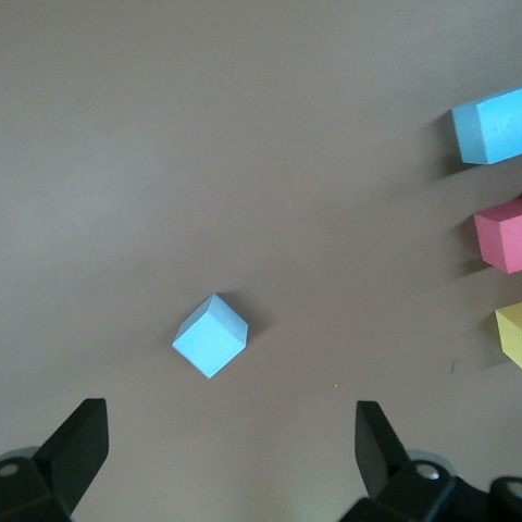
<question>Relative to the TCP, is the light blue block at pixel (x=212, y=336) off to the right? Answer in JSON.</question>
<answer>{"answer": false}</answer>
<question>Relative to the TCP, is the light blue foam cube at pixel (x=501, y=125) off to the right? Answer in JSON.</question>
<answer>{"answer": true}</answer>
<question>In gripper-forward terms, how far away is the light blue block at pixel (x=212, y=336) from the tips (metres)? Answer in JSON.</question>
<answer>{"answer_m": 0.305}</answer>
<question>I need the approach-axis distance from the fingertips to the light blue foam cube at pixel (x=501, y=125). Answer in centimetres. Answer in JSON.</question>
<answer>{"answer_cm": 25.5}</answer>
